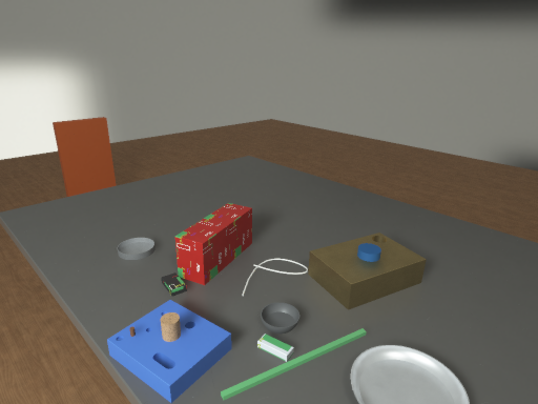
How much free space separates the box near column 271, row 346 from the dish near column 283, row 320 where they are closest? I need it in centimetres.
1.5
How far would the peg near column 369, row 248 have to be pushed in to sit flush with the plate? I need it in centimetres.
1.6
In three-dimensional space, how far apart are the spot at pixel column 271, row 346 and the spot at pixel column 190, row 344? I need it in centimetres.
11.9
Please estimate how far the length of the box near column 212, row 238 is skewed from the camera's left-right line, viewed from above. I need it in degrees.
64
